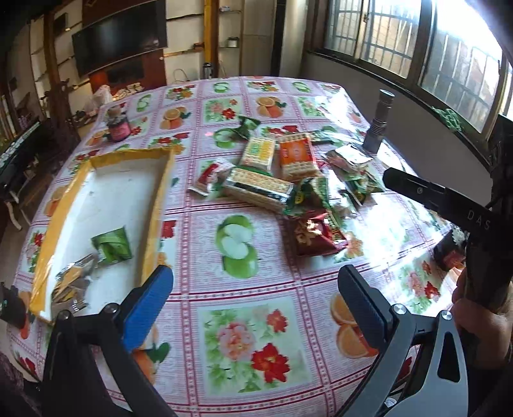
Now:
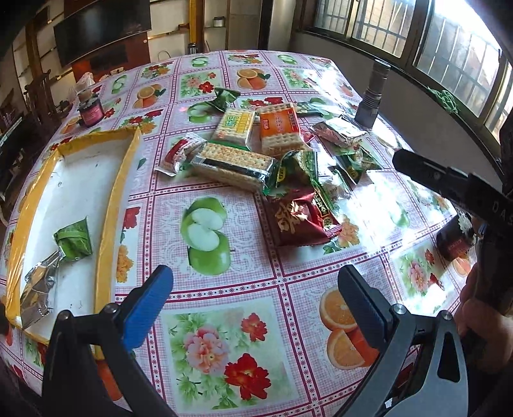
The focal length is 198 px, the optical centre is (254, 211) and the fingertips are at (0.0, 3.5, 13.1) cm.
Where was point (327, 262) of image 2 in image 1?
[336, 270]
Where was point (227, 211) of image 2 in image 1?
[254, 227]
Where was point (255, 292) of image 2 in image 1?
[278, 292]
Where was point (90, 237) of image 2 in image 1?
[129, 244]
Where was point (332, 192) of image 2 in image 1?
[341, 213]
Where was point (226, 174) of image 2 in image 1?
[254, 196]
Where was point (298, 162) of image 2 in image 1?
[313, 187]
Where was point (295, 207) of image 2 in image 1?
[311, 224]
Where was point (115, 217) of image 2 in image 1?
[156, 227]
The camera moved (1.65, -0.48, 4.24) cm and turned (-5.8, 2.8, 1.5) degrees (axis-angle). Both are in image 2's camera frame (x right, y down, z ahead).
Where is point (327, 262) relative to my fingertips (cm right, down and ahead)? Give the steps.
Same point in image 1: (336, 270)
Lens distortion: too large to triangulate
Estimated depth ~ 17.8 cm
Right of the camera ~ 7.0 cm
Down from the camera ~ 5.0 cm
From the fingertips = (right, down, depth) - fingertips = (7.0, 5.0, 17.8) - (0.0, 3.5, 13.1) = (7.0, 1.5, 4.7) cm
Is that point where the fingertips would close? no
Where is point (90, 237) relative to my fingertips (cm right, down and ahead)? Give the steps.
Same point in image 1: (129, 244)
Lens distortion: too large to triangulate
Estimated depth ~ 16.0 cm
Right of the camera ~ -18.0 cm
Down from the camera ~ 2.9 cm
From the fingertips = (right, down, depth) - fingertips = (-18.0, 2.9, 16.0) - (0.0, 3.5, 13.1) = (-18.0, -0.6, 2.9) cm
Is that point where the fingertips would close? no
